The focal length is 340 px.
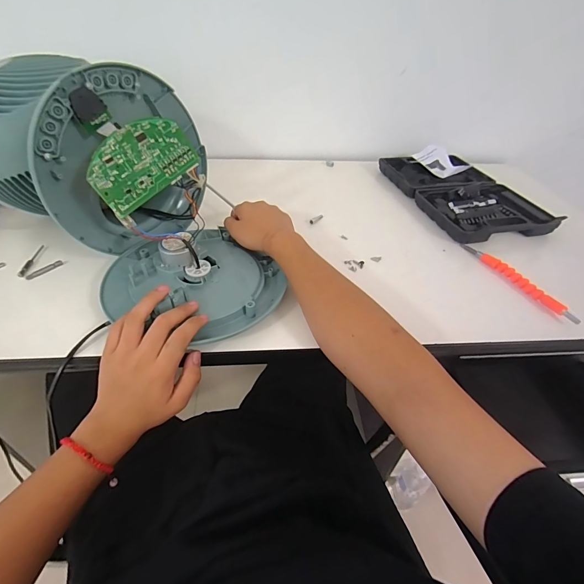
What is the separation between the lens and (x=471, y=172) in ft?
2.439

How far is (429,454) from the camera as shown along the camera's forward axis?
0.293 meters

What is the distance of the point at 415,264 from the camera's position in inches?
20.95

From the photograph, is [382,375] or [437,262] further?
[437,262]

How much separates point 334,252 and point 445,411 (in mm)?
315

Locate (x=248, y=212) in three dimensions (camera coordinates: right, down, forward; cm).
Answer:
(-6.4, -11.8, 50.1)

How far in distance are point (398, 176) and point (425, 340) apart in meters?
0.425

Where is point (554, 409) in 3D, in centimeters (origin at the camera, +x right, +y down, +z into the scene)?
(51.0, 22.8, 65.9)

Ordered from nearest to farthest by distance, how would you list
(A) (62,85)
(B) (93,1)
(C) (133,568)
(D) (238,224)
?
(C) (133,568)
(A) (62,85)
(D) (238,224)
(B) (93,1)

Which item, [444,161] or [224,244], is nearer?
[224,244]

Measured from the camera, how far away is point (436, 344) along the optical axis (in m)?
0.422

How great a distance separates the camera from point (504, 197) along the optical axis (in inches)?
26.04

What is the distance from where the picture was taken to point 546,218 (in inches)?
23.58

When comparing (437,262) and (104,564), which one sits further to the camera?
(437,262)

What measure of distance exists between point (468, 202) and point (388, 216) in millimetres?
178

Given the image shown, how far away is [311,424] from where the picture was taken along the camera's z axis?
1.543 feet

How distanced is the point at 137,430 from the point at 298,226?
1.311ft

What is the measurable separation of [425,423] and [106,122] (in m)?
0.497

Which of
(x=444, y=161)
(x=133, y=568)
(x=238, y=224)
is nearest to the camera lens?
(x=133, y=568)

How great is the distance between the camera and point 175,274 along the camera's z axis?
448 millimetres

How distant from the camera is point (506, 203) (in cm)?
65.0

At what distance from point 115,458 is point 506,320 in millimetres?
501

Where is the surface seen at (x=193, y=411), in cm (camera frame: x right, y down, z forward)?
(-31.7, 38.3, 110.2)
